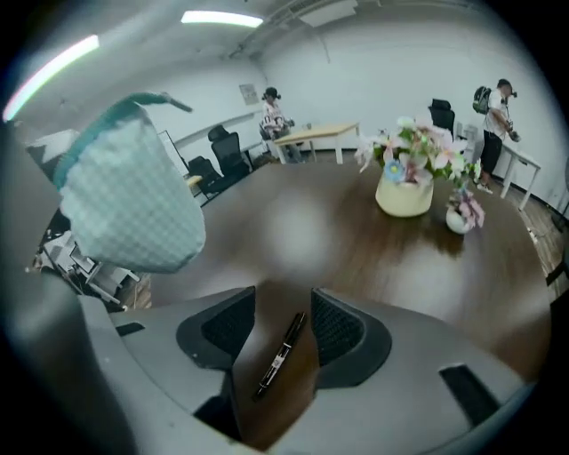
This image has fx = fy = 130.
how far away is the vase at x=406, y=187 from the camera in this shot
192 mm
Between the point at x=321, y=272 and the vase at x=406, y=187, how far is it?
222 mm
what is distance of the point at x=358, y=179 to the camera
387 mm
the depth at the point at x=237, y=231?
371 mm
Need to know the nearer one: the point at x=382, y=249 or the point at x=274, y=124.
the point at x=382, y=249
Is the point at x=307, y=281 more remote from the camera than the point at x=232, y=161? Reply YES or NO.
NO
